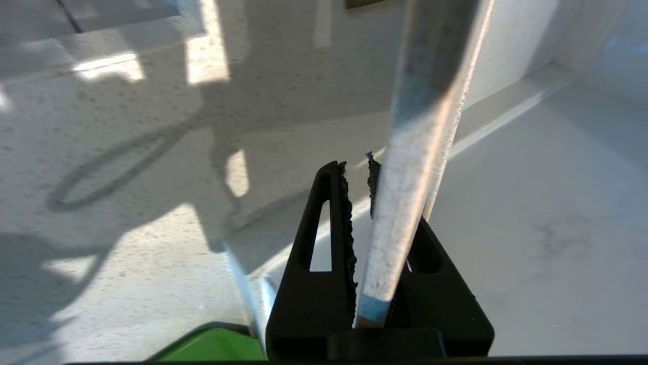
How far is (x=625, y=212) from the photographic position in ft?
1.130

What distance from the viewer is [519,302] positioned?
27.0cm

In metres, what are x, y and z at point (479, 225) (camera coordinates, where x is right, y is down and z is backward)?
(0.157, 0.041, -0.327)

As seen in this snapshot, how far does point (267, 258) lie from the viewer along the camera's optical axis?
28.2 centimetres

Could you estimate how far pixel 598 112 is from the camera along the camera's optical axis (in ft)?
1.582

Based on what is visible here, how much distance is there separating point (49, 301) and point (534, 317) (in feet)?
1.188

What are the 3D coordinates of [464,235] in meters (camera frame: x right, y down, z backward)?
(0.138, 0.050, -0.318)

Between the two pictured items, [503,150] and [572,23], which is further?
[572,23]

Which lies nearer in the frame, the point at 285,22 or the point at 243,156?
the point at 285,22

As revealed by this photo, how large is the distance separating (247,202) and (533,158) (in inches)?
13.85

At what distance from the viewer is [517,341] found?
0.249 m

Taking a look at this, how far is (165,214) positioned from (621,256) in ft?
1.335

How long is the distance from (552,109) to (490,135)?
0.459 feet

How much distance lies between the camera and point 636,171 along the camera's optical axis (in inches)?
15.46

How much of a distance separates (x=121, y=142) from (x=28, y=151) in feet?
0.133

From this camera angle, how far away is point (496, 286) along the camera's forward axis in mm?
281

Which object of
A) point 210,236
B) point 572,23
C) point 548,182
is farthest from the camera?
point 572,23

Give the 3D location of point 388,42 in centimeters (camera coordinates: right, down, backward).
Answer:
(5.3, -11.7, -26.8)

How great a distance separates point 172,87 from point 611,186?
46.3 centimetres

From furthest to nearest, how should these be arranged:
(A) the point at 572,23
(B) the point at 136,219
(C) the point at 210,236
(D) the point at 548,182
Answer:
(A) the point at 572,23 > (D) the point at 548,182 > (C) the point at 210,236 > (B) the point at 136,219

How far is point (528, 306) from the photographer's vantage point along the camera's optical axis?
0.268 meters

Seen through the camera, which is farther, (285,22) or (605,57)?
(605,57)

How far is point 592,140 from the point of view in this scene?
43.3 centimetres
